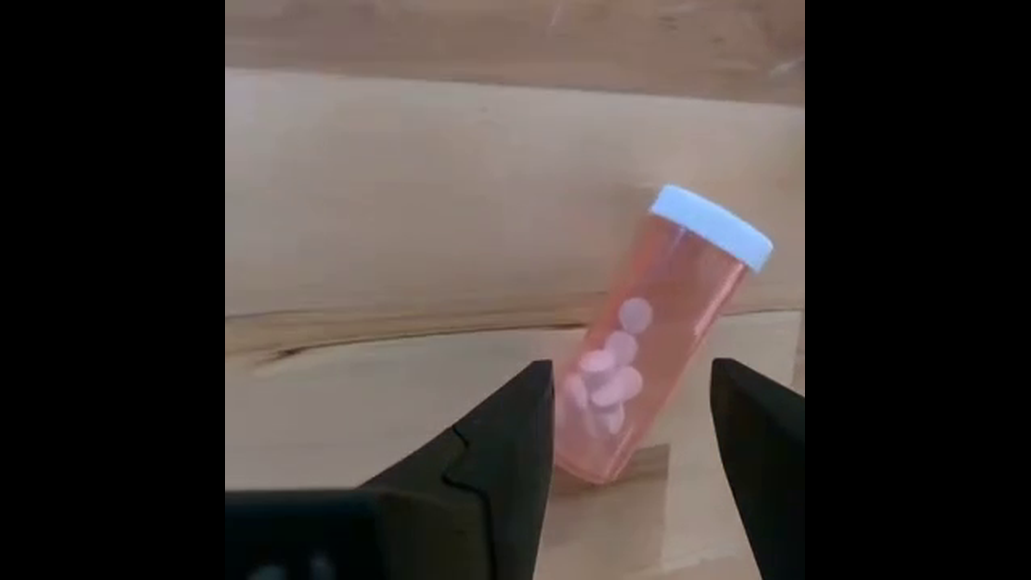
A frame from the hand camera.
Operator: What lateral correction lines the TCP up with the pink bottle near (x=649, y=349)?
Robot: 0.3 centimetres right
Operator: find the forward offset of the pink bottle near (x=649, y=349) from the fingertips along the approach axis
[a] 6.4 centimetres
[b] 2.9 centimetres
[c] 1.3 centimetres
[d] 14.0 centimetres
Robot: c
